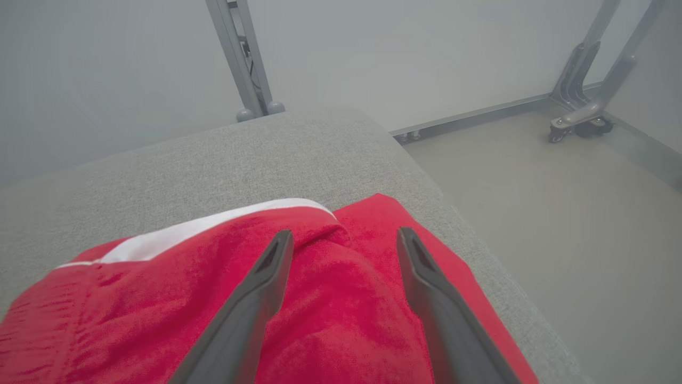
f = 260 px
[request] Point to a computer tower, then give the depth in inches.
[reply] no computer tower visible
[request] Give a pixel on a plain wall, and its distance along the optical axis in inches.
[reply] (399,53), 23.5 inches
